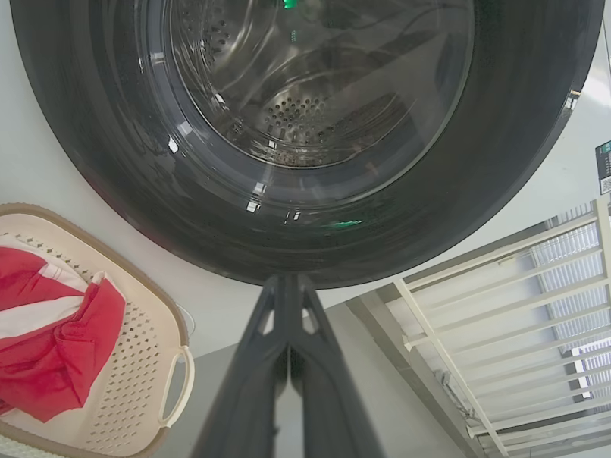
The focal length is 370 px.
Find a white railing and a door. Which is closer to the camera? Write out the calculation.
White railing: at (531, 323), depth ~ 161.6 cm
Door: at (105, 149), depth ~ 37.9 cm
Comparison: 37.9 < 161.6
Closer: door
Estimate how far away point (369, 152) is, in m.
0.42
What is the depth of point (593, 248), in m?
1.33
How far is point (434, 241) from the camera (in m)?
0.40
